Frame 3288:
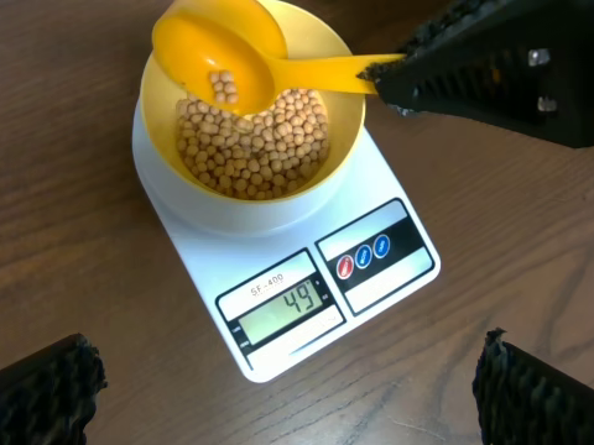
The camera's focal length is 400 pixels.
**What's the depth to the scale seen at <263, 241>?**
25.5 cm

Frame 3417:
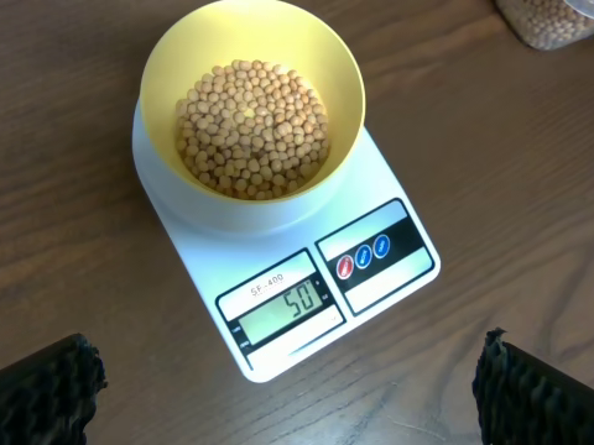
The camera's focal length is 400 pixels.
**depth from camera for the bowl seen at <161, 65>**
21.2 cm

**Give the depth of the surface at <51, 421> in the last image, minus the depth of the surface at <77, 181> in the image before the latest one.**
-19.2 cm

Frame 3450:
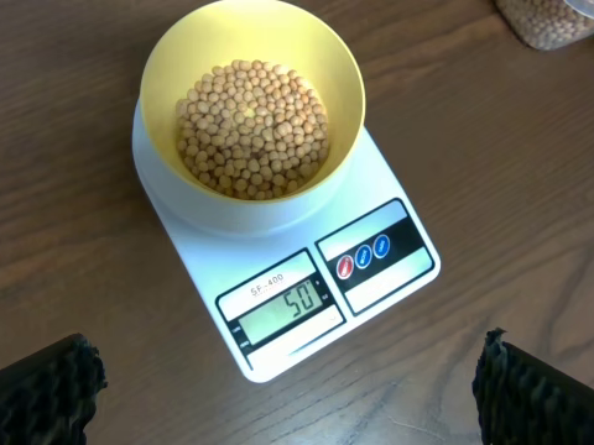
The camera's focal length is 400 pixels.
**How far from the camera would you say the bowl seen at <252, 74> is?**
25.2 cm

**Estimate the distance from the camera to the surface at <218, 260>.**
24.9 cm

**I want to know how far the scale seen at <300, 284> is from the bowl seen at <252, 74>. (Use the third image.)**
13.6 cm

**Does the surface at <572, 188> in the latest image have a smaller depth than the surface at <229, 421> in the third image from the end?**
no

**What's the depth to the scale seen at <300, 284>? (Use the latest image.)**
25.6 cm

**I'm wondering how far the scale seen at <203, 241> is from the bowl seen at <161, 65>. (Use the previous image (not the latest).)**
10.4 cm

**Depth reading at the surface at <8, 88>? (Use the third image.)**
28.1 cm

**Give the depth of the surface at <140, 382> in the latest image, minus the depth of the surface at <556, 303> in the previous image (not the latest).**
-4.2 cm

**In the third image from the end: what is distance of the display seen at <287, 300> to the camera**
25.5 cm

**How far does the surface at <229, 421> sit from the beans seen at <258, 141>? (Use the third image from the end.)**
17.6 cm

